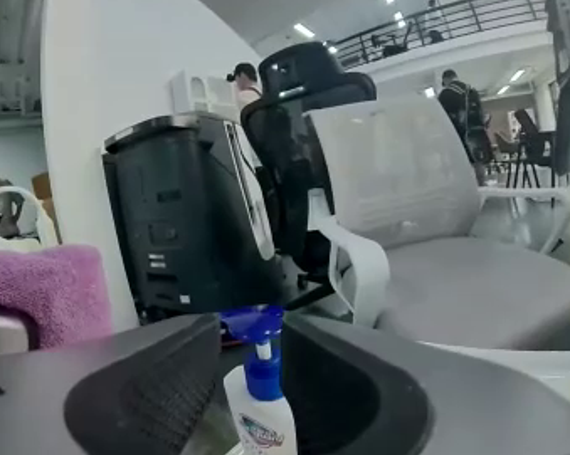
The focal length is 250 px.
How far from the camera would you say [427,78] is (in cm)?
468.7

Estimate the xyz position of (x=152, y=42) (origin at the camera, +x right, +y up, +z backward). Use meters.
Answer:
(-1.280, 1.828, -1.892)

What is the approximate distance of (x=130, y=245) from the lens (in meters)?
1.097

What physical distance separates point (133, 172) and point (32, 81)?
2.794 m

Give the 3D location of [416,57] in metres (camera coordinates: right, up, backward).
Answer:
(2.813, 3.333, -4.328)

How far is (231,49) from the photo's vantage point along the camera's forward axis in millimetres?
2805

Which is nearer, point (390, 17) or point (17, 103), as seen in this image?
point (17, 103)

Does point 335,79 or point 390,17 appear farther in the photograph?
point 390,17

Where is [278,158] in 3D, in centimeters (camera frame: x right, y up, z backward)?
(-2.2, 26.2, -94.8)

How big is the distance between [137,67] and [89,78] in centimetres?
125.6

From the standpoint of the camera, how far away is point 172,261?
1009 mm

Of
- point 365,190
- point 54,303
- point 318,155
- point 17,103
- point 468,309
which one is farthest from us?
point 17,103

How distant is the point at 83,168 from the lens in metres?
0.915

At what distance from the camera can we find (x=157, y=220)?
38.98 inches

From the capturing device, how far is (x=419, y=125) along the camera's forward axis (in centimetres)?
70.8

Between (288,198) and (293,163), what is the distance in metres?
0.150

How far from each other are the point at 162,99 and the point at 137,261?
176.6cm

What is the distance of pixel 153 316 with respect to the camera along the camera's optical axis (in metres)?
1.128

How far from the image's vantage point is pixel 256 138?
0.941m

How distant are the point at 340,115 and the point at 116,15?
248.5 cm

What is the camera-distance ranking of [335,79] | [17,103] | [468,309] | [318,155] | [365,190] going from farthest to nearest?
[17,103], [318,155], [335,79], [365,190], [468,309]

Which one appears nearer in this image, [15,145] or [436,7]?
[15,145]

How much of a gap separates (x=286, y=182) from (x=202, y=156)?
1.175 ft
